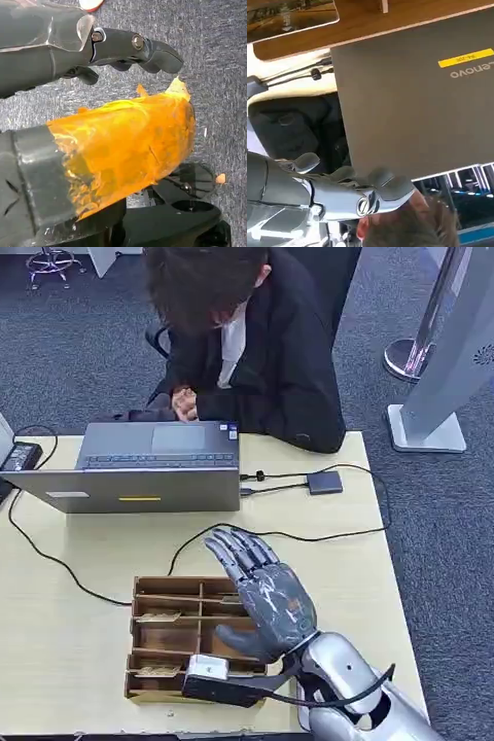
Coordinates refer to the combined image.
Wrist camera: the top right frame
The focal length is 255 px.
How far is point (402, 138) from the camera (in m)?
0.305
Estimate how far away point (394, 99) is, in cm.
34.0
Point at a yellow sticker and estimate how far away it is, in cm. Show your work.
Position in the image: (465, 57)
Edges: (438, 64), (493, 51)
Size in the image = √((493 - 438)² + (64 - 51)²) = 57 px
Actual size ≈ 7.7 cm
Distance from the camera = focal length × actual size / size in the image = 255 × 7.7 / 57 = 34.4 cm
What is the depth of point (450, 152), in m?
0.281
